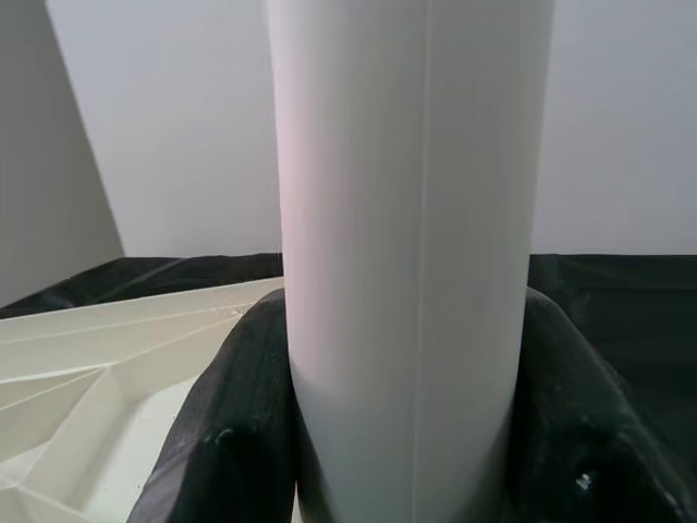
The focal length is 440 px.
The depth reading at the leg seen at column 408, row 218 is 2 inches.
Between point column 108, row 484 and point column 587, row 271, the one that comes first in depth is point column 108, row 484.
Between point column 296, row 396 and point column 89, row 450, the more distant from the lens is point column 89, row 450.
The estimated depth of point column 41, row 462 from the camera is 9 inches.
